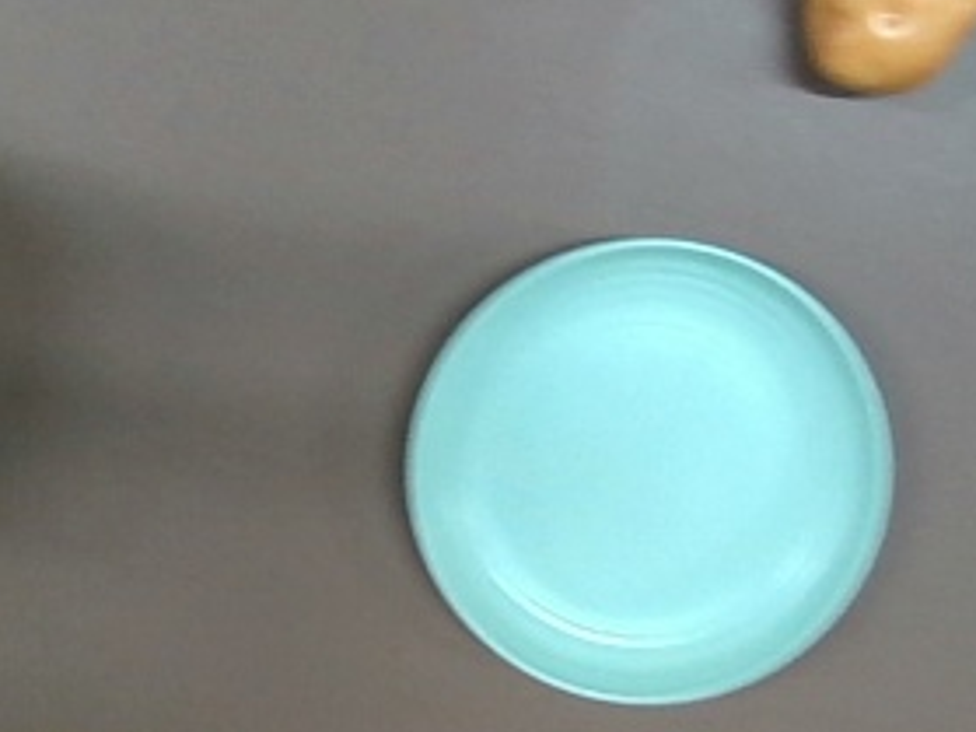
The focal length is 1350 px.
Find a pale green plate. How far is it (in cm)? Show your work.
Location: (648, 457)
Opposite edges: (407, 471), (890, 471)
Size in pixels = 890 − 407 = 483 px
Actual size ≈ 20.1 cm
Depth = focal length × actual size / size in pixels = 1350 × 20.1 / 483 = 56.2 cm
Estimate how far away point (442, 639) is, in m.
0.59
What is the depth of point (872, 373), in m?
0.58
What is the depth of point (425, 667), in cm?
59.4
